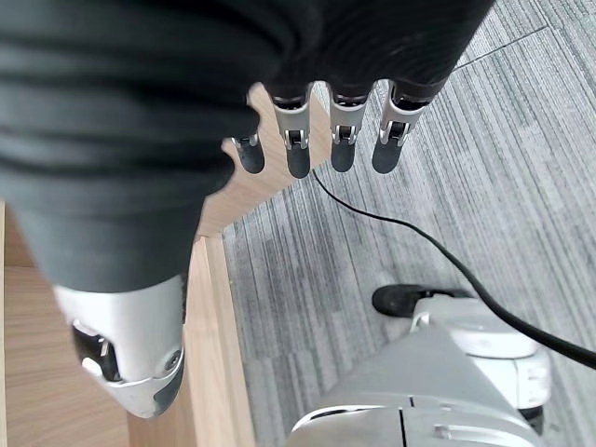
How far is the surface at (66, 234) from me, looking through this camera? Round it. 2 inches
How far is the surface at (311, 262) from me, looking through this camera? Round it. 27 inches
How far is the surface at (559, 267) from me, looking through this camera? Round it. 20 inches
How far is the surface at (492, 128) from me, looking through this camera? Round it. 23 inches
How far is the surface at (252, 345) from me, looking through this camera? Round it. 29 inches
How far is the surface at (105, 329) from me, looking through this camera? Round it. 3 inches
